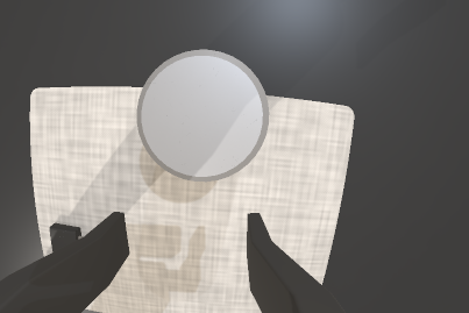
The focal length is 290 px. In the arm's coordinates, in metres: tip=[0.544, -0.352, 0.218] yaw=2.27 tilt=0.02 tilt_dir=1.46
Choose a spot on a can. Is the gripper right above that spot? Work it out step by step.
Can: at (203, 115)
Going straight down, the gripper lands at: (204, 171)
Gap right in the image ≈ 0.009 m
Gap up in the image ≈ 0.057 m
Image right, in the arm's axes = (cos(yaw), sin(yaw)) = (cos(2.27), sin(2.27)) = (-0.644, 0.765)
Image up, in the arm's axes = (-sin(yaw), cos(yaw)) = (-0.765, -0.644)
Move = gap right × image right + gap up × image up = 0.009 × (-0.644, 0.765) + 0.057 × (-0.765, -0.644) = (-0.049, -0.030) m
Target = tip + move = (0.544, -0.352) + (-0.049, -0.030) = (0.495, -0.382) m
Length of the move = √((-0.049)² + (-0.030)²) = 0.057 m
Lined up (within 0.02 m)? 0.057 ≥ 0.02, so no
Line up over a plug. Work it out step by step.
Plug: at (63, 235)
Going straight down, the gripper lands at: (204, 171)
Gap right in the image ≈ -0.154 m
Gap up in the image ≈ -0.065 m
Image right, in the arm's axes = (cos(yaw), sin(yaw)) = (cos(2.27), sin(2.27)) = (-0.644, 0.765)
Image up, in the arm's axes = (-sin(yaw), cos(yaw)) = (-0.765, -0.644)
Move = gap right × image right + gap up × image up = -0.154 × (-0.644, 0.765) + (-0.065) × (-0.765, -0.644) = (0.149, -0.076) m
Target = tip + move = (0.544, -0.352) + (0.149, -0.076) = (0.693, -0.428) m
Length of the move = √(0.149² + (-0.076)²) = 0.167 m
Lined up before the move (within 0.02 m)? 0.167 ≥ 0.02, so no
